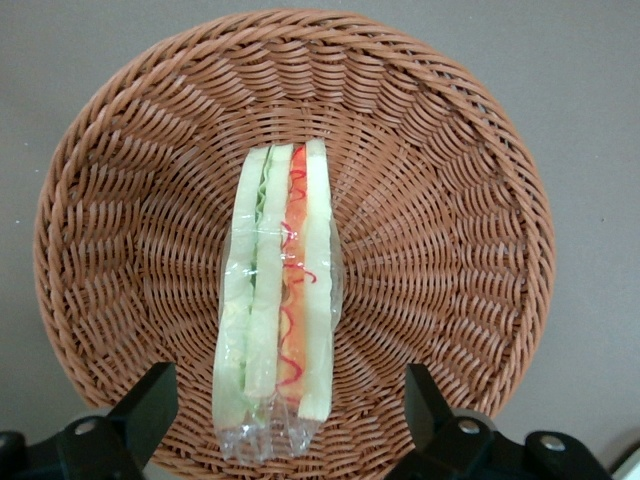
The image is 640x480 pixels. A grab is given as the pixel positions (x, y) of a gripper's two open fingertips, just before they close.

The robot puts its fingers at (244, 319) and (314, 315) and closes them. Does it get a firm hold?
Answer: No

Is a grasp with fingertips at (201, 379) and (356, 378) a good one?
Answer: Yes

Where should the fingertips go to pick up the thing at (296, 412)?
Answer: [[206, 322], [352, 312]]

